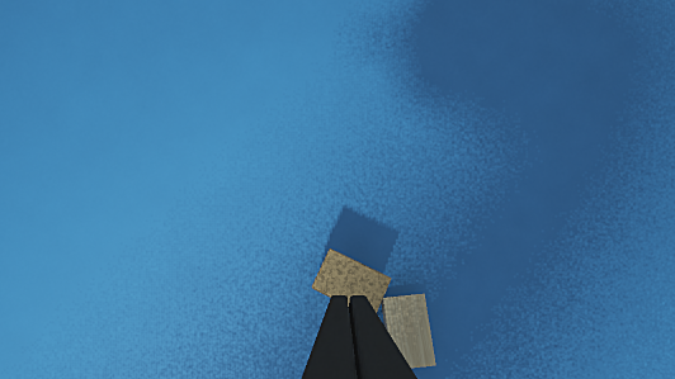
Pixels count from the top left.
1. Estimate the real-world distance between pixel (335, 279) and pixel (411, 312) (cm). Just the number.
8.0
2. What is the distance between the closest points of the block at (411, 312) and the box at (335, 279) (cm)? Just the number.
0.6
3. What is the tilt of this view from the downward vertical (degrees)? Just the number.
13
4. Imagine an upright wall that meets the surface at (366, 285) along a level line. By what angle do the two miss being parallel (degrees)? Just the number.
90
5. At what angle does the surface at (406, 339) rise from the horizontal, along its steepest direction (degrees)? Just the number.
0
